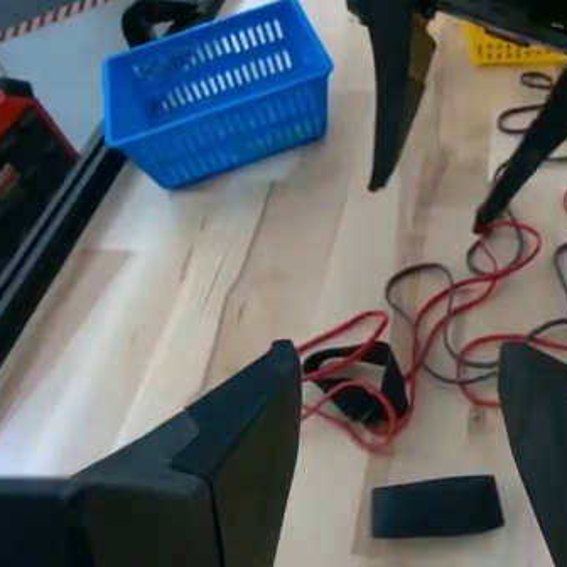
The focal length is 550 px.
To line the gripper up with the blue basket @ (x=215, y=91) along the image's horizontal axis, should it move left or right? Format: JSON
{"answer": "left"}
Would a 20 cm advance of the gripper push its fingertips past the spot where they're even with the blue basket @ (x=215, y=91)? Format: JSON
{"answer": false}
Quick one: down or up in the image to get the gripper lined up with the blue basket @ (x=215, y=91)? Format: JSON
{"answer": "up"}
